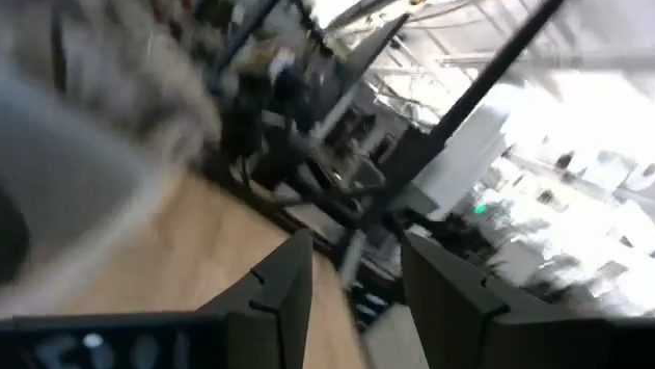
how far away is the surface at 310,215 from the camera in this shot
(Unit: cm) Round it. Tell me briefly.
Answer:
Relative to the camera, the surface at 310,215 sits at a depth of 82 centimeters.
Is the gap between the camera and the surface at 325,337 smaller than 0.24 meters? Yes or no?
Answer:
no
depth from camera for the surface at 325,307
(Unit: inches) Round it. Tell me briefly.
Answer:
The depth of the surface at 325,307 is 23 inches.
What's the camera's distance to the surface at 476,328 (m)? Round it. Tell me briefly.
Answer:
Along the camera's viewing axis, the surface at 476,328 is 0.06 meters out.
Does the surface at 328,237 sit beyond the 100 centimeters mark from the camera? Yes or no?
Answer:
no
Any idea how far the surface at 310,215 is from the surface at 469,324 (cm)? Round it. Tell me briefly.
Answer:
The surface at 310,215 and the surface at 469,324 sit about 76 centimeters from each other.
